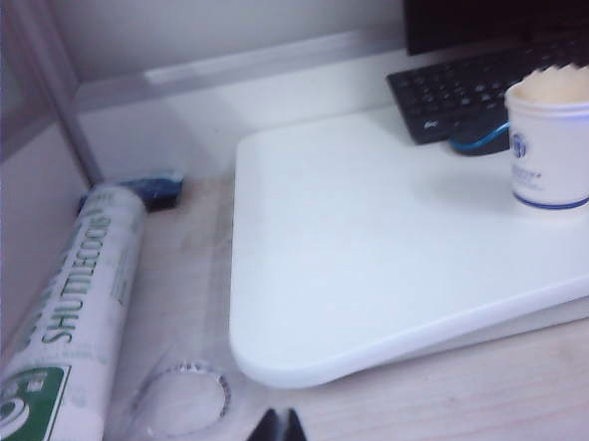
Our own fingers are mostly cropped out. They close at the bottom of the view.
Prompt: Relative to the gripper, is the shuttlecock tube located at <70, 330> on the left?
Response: yep

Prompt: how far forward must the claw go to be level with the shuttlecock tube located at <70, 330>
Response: It's 178 mm.

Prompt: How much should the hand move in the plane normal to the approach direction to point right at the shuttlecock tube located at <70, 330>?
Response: The gripper should go 169 mm to the left and 127 mm down.

